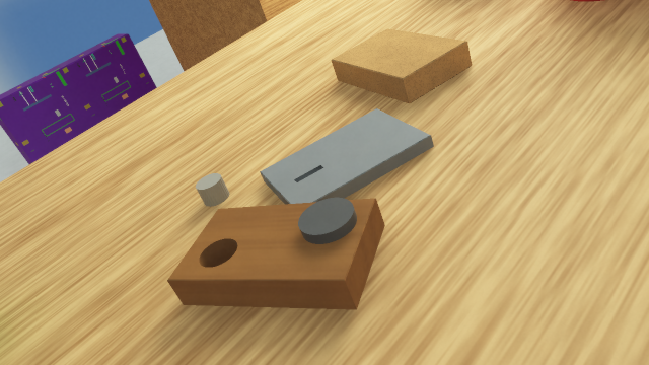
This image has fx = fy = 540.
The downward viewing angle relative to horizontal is 31°.
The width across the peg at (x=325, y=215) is 3 cm.
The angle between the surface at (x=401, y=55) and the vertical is 90°.
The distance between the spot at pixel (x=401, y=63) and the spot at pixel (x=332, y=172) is 13 cm.
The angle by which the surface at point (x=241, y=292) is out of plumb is 0°.
